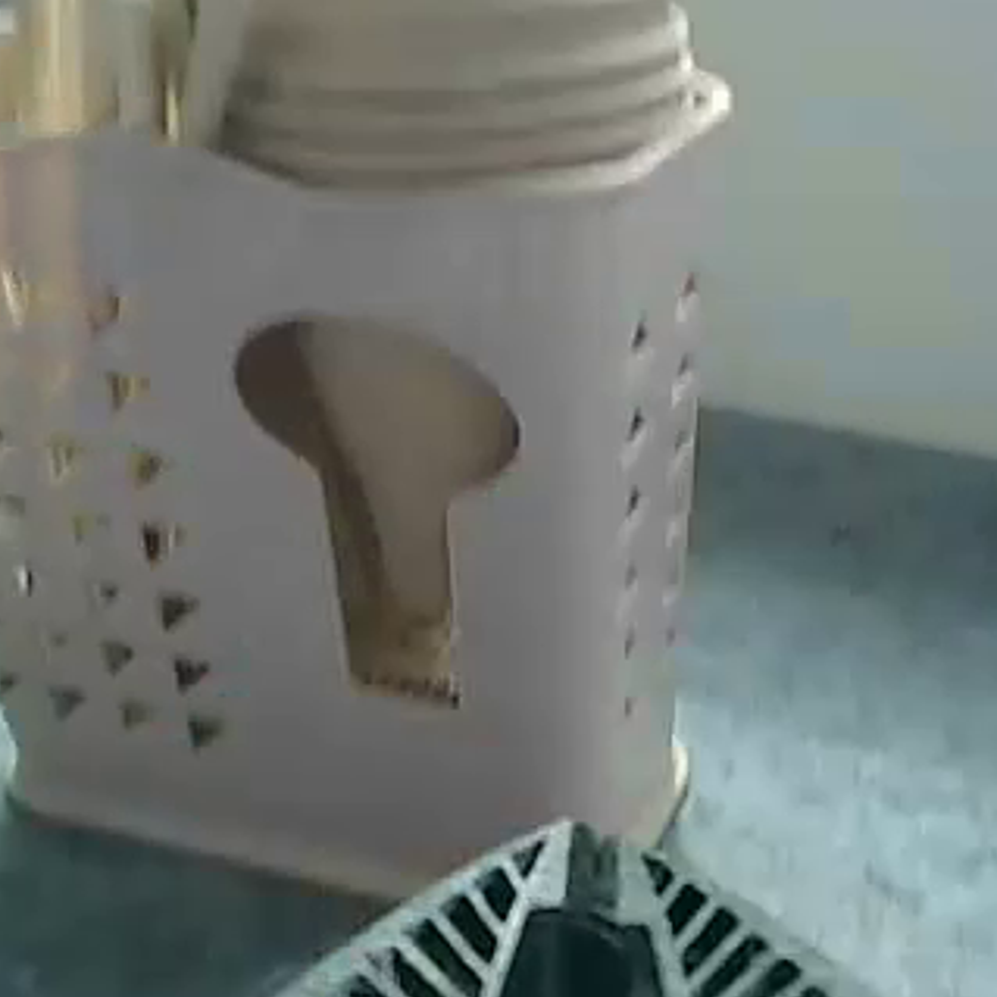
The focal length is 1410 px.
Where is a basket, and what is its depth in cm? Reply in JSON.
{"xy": [339, 473], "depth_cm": 23.6}
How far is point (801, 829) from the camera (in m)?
0.313
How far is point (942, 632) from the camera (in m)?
0.386
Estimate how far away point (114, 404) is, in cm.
23.4
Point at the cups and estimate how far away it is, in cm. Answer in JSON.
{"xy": [457, 23], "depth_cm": 18.7}
